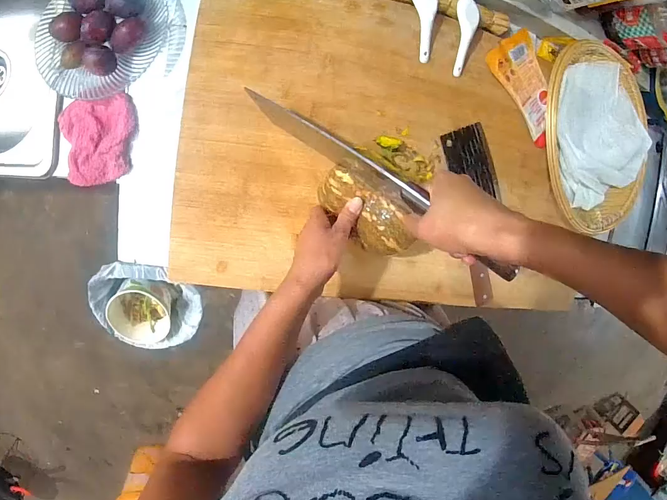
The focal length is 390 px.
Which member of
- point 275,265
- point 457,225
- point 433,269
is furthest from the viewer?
point 433,269

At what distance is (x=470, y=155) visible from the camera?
55.3 centimetres

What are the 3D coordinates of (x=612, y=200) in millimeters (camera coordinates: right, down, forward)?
(532, -89, 587)

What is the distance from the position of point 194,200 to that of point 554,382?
2269 millimetres

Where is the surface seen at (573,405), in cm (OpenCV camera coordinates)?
(167.1, 104.0, 211.4)

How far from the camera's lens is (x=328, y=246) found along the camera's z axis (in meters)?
0.403

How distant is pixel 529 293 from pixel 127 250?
694 mm

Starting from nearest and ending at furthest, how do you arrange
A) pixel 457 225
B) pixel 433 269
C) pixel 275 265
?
pixel 457 225, pixel 275 265, pixel 433 269

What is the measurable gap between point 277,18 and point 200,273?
37.0 centimetres

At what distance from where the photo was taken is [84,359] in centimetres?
129.3

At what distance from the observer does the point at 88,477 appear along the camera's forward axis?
141.4cm

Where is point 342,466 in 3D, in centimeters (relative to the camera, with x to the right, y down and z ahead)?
(0.8, 11.2, 17.8)

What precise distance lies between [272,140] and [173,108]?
143 mm

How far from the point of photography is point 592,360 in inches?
75.15

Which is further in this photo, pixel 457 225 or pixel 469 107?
pixel 469 107

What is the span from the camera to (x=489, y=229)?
269 millimetres

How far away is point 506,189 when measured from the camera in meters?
0.592

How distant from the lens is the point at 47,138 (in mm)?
441

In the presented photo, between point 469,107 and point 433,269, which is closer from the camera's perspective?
point 469,107

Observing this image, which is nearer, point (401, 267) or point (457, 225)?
point (457, 225)

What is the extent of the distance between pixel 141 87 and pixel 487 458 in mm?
555

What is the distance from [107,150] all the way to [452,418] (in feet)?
1.692

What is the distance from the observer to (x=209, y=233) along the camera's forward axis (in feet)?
1.669
